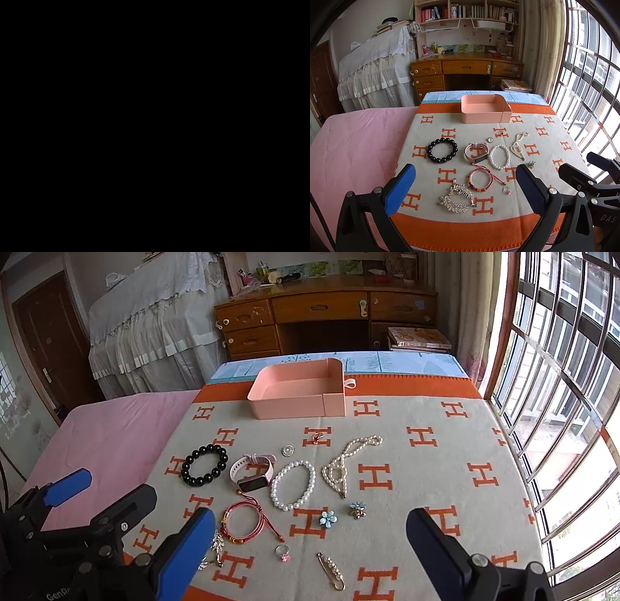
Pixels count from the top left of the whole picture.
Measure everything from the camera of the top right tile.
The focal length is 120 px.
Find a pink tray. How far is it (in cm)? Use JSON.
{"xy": [485, 115], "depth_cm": 39.7}
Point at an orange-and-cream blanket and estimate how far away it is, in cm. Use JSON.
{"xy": [542, 147], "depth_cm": 33.4}
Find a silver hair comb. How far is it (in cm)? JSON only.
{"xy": [458, 198], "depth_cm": 24.6}
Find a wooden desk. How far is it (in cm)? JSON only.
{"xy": [467, 67], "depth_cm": 106.7}
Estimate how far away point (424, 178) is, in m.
0.279
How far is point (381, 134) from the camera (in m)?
0.563
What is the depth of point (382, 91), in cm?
112.2
